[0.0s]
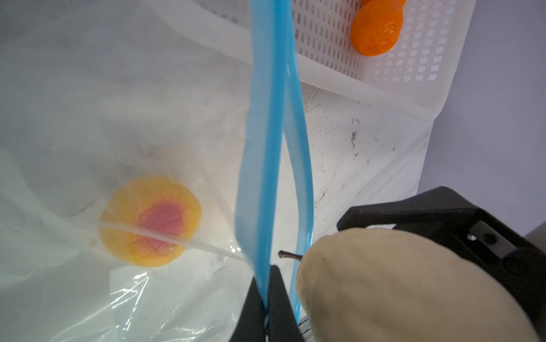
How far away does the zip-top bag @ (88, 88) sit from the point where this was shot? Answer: about 14 cm
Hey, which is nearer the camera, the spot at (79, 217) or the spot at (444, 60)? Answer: the spot at (79, 217)
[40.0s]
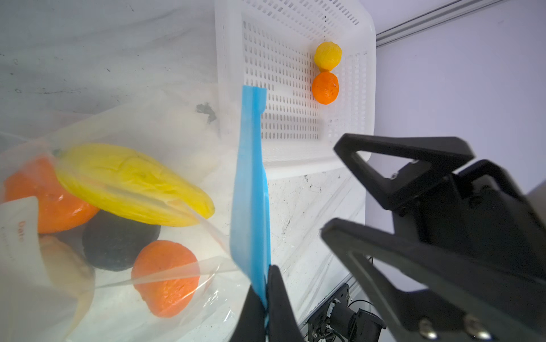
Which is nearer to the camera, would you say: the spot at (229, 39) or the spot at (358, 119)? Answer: the spot at (229, 39)
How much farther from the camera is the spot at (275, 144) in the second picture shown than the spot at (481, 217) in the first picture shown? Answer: 26 cm
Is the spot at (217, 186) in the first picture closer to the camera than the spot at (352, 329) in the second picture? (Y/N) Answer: Y
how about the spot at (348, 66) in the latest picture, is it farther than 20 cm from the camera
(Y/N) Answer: Y
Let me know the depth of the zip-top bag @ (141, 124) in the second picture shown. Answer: about 22 cm
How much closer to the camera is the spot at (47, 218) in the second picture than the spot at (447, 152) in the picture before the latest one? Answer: 39 cm
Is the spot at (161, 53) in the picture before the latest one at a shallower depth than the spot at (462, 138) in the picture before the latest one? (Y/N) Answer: Y
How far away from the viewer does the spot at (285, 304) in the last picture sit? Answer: about 7 cm
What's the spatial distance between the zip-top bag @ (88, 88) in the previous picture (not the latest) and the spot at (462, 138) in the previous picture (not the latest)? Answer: about 75 cm
